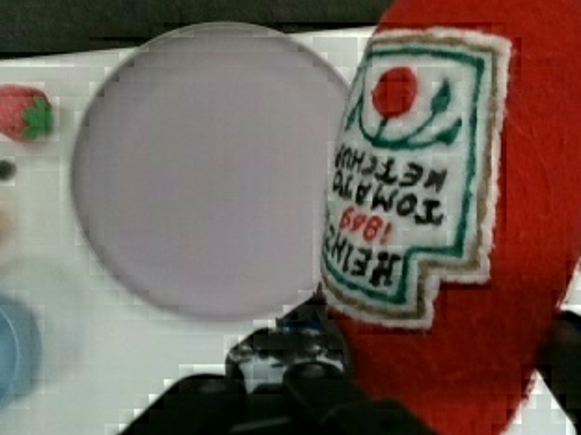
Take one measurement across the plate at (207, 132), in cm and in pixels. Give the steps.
Real size ≈ 23.6 cm
Opposite edges: (180, 312), (227, 24)
Size in pixels = √((227 − 180)² + (312 − 24)²) = 292 px
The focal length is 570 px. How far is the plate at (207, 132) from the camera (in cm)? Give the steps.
Depth = focal length × real size ÷ size in pixels = 570 × 23.6 ÷ 292 = 46.1 cm
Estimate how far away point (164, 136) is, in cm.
46.4
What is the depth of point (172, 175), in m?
0.468
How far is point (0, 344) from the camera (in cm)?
48.1
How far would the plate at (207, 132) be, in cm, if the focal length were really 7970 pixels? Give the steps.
Depth = focal length × real size ÷ size in pixels = 7970 × 23.6 ÷ 292 = 644.2 cm
